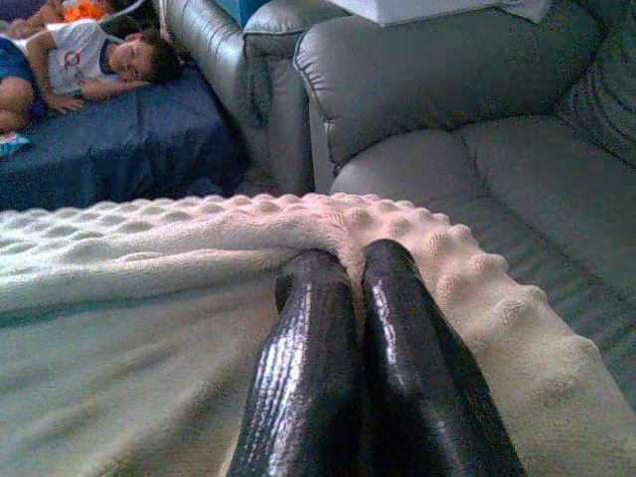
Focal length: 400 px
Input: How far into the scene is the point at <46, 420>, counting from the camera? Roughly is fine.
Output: 8 cm.
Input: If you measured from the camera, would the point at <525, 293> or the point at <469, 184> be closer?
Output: The point at <525, 293>.
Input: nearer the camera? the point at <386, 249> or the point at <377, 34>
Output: The point at <386, 249>.
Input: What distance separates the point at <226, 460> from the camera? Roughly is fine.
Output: 8 cm.
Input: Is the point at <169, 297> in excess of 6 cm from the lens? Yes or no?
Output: Yes.
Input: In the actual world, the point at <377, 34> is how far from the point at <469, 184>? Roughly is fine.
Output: 30 cm.
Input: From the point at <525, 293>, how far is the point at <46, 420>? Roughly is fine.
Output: 12 cm.
